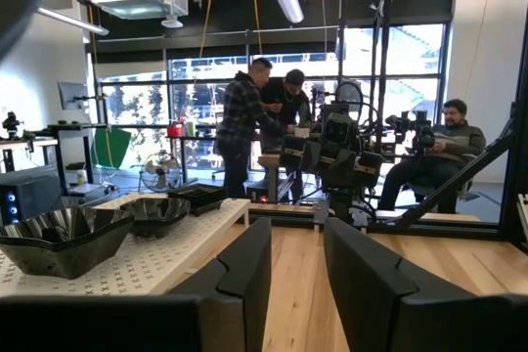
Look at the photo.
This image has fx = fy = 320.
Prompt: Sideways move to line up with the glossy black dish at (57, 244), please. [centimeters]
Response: left by 17.2 centimeters

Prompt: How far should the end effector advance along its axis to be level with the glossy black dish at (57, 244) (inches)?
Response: 4.3 inches

